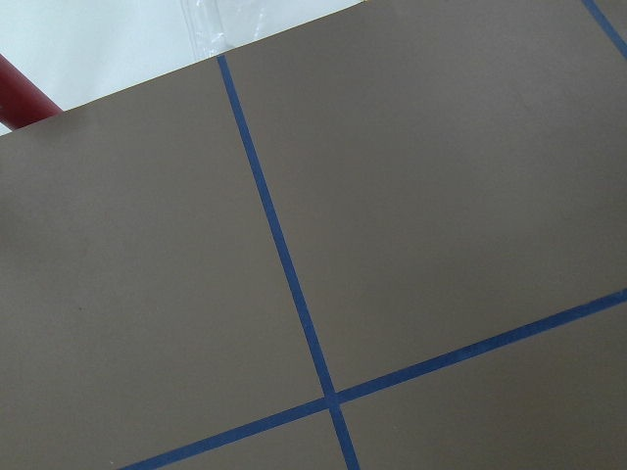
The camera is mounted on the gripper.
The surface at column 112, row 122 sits 516 millimeters from the camera.
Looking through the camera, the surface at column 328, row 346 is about 409 millimeters away.
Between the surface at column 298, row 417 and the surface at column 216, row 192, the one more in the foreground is the surface at column 298, row 417.
